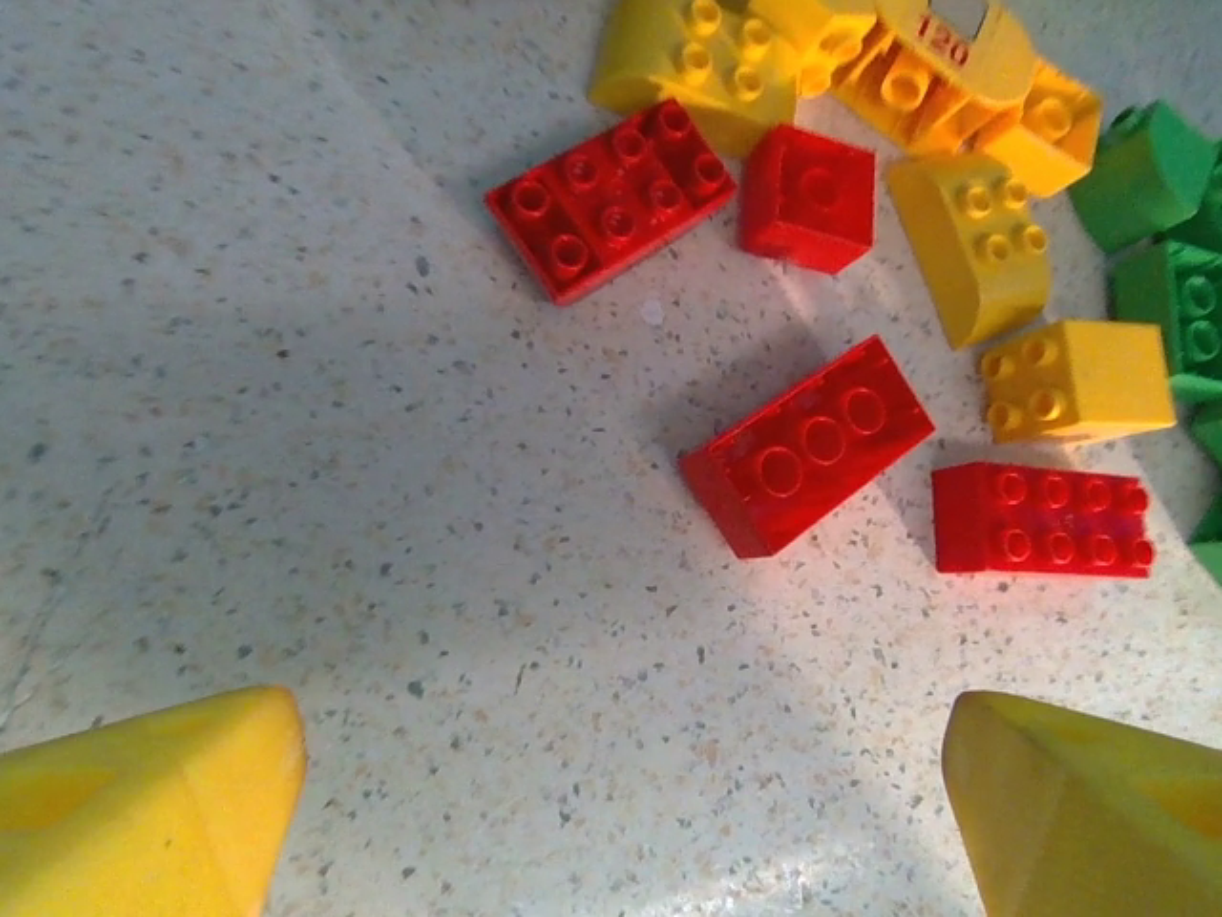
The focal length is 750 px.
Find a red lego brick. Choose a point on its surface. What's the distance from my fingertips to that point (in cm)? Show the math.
Where the fingertips would meet: pixel (621, 730), depth ≈ 9.3 cm
Red lego brick: pixel (808, 449), depth ≈ 19.3 cm
Forward = object depth - fingertip depth = 19.3 - 9.3 = 10.0 cm
Right of the fingertips ≈ 5.0 cm
Down from the fingertips ≈ -3.6 cm
Total distance = √(forward² + right² + down²) = √(10.0² + 5.0² + (-3.6)²) = 11.7 cm
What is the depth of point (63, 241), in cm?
16.8
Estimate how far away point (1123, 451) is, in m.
0.255
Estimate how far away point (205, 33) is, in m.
0.186
